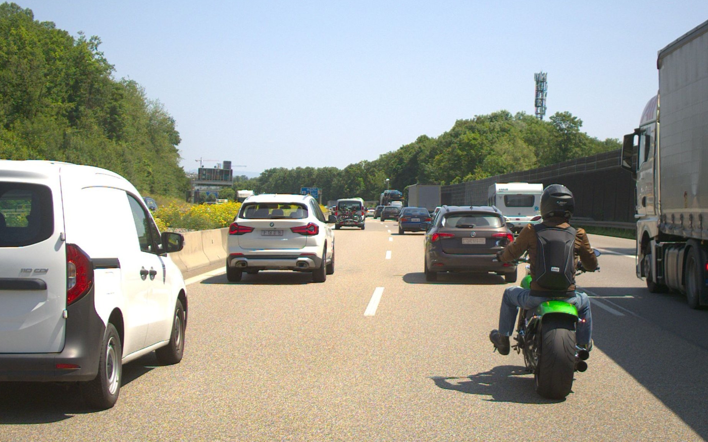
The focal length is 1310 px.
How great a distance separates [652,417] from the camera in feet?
31.1

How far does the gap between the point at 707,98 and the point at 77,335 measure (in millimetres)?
12596

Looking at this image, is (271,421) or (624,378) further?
(624,378)

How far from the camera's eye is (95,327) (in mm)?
9003

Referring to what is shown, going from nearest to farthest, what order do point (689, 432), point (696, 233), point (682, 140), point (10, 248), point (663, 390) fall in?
1. point (10, 248)
2. point (689, 432)
3. point (663, 390)
4. point (696, 233)
5. point (682, 140)

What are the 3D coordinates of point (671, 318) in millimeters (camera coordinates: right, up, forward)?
(4341, -1329, 17921)

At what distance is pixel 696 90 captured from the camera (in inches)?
763

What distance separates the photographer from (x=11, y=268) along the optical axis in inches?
317

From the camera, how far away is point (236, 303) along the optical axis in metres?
19.8

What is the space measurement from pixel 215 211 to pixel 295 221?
15.2 meters

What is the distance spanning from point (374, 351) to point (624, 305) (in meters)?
7.85

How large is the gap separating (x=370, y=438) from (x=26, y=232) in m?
2.54

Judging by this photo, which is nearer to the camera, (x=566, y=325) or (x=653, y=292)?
(x=566, y=325)

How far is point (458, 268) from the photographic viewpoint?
78.8 feet

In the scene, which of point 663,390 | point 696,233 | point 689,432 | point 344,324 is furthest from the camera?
point 696,233

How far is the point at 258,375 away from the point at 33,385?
376cm

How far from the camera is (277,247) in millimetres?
23441

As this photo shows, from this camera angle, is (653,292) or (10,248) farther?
(653,292)

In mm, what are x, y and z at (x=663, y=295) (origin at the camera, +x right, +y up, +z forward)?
(5213, -1252, 22125)

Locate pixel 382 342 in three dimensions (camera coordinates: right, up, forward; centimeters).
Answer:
(31, -133, 1442)

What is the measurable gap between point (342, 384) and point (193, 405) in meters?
1.58

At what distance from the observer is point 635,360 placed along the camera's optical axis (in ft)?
42.7

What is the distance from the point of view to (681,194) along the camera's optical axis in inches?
809
